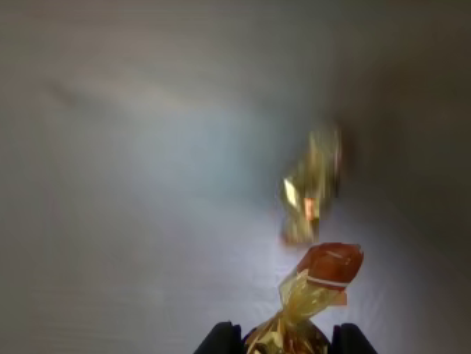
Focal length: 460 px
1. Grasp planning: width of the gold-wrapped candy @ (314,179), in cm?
Just about 2.4cm.
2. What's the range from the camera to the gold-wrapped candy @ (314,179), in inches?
Maybe 8.1in.
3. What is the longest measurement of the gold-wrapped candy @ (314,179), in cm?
Best guess, 5.3cm.
